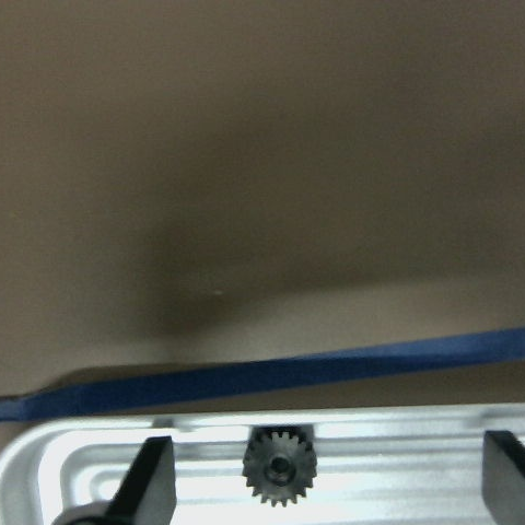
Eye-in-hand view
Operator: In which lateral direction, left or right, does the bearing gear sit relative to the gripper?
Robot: Left.
